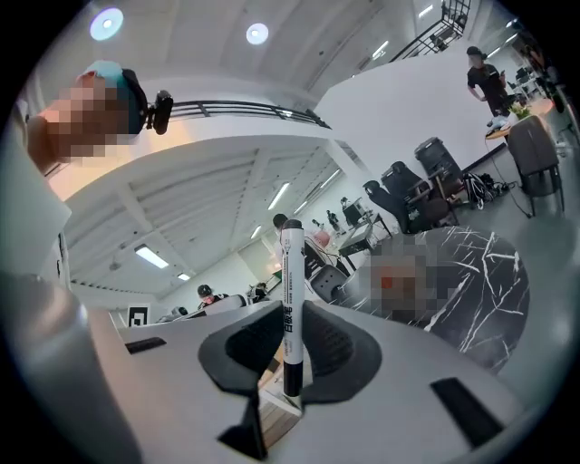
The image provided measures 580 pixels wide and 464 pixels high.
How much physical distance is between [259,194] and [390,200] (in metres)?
3.099

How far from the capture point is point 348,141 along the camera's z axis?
318.0 centimetres

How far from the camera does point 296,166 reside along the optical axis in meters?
3.554

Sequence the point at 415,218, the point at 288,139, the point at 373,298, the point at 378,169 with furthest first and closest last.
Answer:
the point at 378,169 > the point at 288,139 > the point at 415,218 > the point at 373,298

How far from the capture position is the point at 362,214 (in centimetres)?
338.7

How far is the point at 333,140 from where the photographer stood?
9.129ft

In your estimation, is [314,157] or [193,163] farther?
[314,157]

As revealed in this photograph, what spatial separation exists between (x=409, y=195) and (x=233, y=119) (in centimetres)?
321.4

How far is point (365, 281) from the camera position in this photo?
25.72 inches

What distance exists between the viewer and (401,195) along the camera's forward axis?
7.444 feet

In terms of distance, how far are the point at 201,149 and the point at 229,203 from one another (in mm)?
1907

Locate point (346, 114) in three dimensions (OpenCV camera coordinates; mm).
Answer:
(1422, -3150, 2847)

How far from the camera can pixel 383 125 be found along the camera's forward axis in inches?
94.17

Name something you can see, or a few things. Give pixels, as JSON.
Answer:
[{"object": "marker", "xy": [291, 298]}]

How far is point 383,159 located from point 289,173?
249.4cm

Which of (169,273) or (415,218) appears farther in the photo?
(169,273)

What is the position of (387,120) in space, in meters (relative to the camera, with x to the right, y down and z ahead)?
(2.193, -2.629, 2.274)

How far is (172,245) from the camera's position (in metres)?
2.537
